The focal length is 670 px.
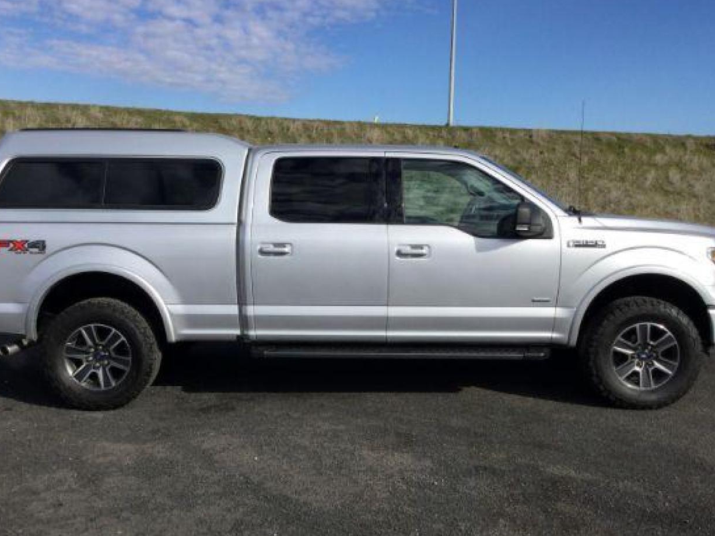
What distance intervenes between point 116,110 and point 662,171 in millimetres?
21382

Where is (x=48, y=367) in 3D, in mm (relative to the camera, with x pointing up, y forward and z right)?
(-758, 5026, -2349)

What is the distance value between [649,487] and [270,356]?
108 inches

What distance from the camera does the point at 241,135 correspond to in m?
25.6

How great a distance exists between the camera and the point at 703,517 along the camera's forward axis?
136 inches

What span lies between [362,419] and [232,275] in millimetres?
1442

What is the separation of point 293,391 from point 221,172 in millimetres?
1873

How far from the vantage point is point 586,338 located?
203 inches

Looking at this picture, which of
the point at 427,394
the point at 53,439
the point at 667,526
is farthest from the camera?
the point at 427,394

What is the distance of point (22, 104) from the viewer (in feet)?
81.0

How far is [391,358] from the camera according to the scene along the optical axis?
6.48 m

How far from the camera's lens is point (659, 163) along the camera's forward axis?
90.2 feet

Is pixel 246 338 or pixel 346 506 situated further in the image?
pixel 246 338

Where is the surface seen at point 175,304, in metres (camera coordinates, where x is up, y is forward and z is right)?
(-0.28, 5.09, -1.39)

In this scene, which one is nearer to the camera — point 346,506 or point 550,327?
point 346,506

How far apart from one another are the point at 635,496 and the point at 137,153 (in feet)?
13.6

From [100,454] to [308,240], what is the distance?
6.78 feet

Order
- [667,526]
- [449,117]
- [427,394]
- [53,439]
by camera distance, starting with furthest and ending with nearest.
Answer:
[449,117] > [427,394] > [53,439] > [667,526]

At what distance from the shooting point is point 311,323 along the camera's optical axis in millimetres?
5112

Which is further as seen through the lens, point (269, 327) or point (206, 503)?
point (269, 327)

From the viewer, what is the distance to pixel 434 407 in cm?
515

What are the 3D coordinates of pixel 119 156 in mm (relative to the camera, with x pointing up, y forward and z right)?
(858, 5149, -1837)

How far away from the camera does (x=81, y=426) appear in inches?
187
